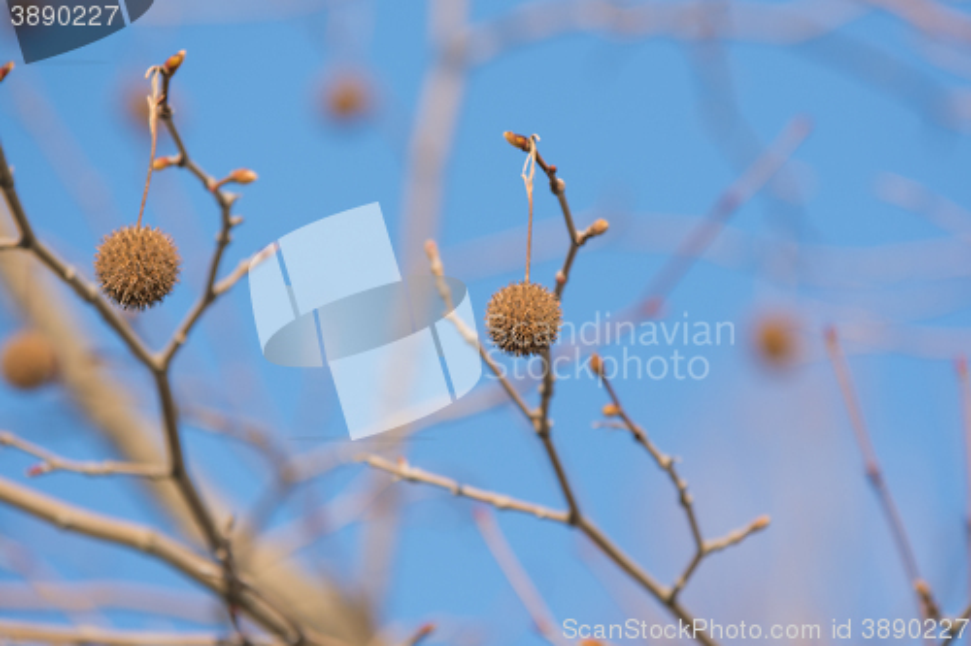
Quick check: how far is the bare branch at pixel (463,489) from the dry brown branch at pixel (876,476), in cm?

16.2 centimetres.

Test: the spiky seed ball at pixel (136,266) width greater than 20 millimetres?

Yes.

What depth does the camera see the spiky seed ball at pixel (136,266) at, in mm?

443 millimetres.

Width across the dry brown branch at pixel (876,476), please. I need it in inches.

0.2 inches.

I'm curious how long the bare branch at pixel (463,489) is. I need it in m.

0.087 metres.

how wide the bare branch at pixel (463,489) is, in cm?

0.4 centimetres.

